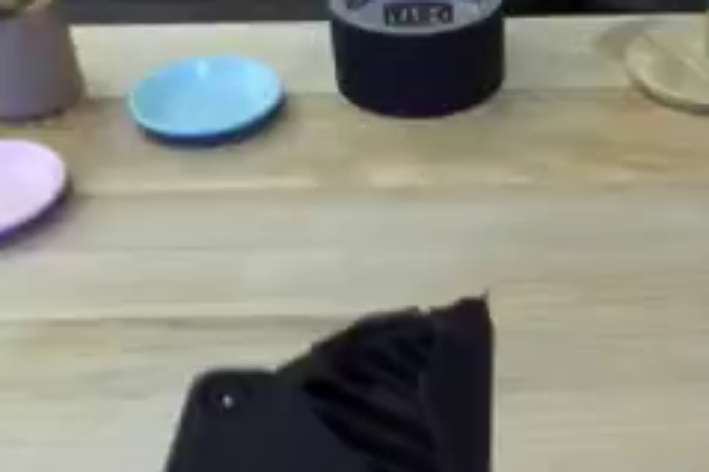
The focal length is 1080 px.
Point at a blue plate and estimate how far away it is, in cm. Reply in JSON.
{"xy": [209, 99], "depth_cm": 57.9}
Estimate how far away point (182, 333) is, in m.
0.438
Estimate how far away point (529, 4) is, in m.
2.166
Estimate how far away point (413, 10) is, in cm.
59.1
